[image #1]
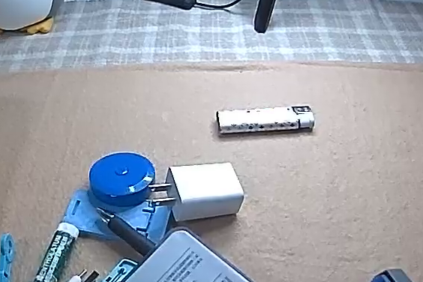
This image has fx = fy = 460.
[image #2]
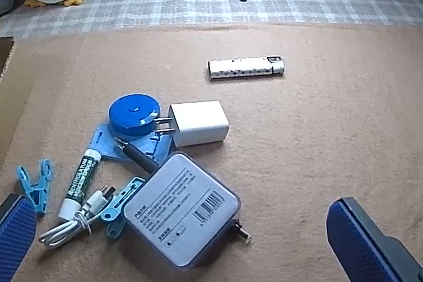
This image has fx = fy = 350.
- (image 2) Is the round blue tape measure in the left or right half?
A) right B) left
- B) left
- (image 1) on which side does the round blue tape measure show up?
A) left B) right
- A) left
